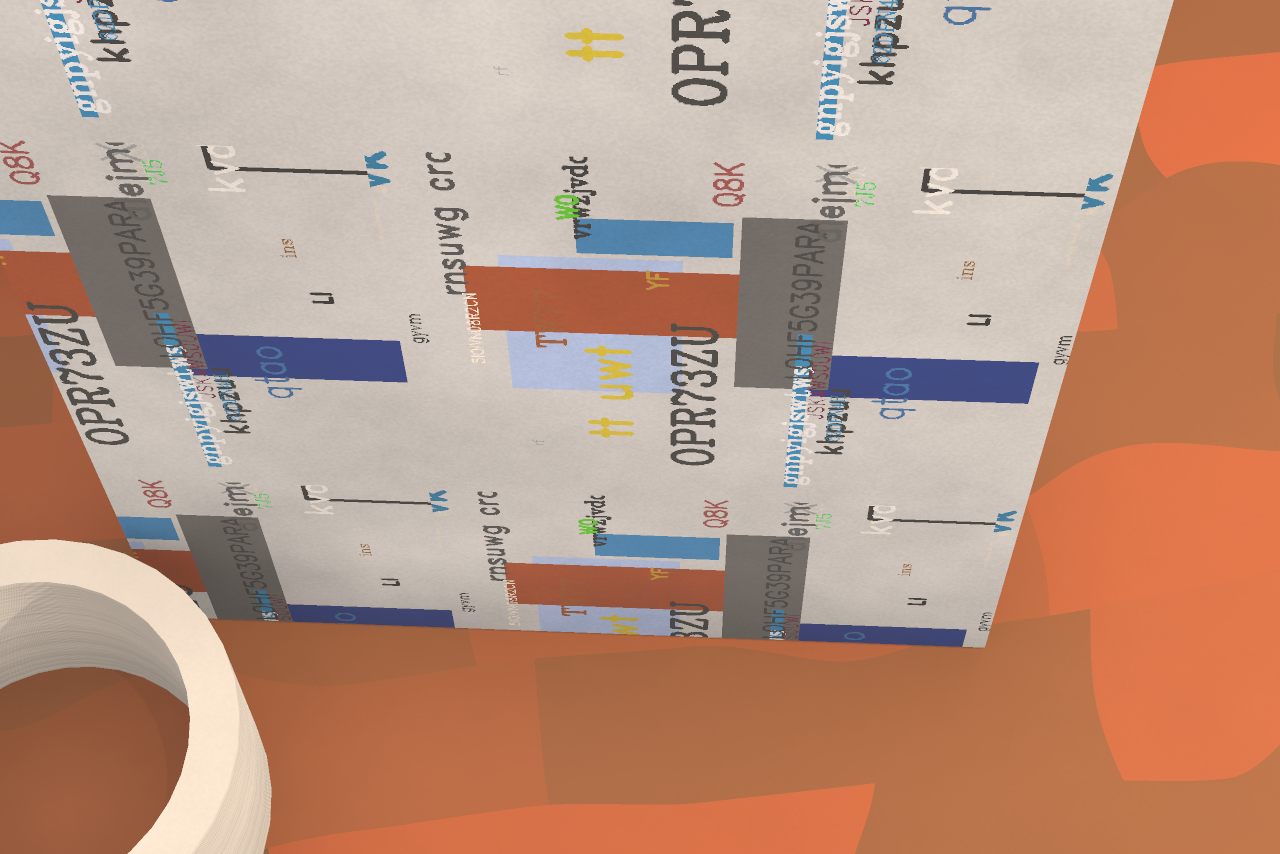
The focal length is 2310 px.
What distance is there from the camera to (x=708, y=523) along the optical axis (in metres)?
0.515

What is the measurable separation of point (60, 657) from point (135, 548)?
0.138ft

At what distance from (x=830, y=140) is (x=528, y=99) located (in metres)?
0.051

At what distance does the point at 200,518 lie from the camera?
0.524 meters

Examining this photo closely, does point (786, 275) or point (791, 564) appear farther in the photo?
point (791, 564)

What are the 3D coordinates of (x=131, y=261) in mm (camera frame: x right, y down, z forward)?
(-95, -31, 432)

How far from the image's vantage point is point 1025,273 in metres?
0.422

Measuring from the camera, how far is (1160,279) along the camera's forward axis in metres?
0.619

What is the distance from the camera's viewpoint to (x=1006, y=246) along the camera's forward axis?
1.360 feet

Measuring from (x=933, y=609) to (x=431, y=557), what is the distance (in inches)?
4.70

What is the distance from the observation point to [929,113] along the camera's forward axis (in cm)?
38.2

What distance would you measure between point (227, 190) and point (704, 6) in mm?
100

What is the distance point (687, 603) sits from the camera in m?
0.552

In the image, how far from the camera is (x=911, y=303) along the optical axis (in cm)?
43.2

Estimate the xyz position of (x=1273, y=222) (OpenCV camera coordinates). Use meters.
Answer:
(0.172, -0.056, 0.628)

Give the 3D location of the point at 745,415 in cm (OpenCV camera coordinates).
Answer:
(2.2, -0.2, 47.2)

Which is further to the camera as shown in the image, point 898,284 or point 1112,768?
point 1112,768

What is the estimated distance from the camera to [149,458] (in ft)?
1.641

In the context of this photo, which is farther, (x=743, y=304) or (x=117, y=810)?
(x=117, y=810)

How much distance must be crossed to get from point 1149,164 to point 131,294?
1.022 feet

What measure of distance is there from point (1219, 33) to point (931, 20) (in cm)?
32.5
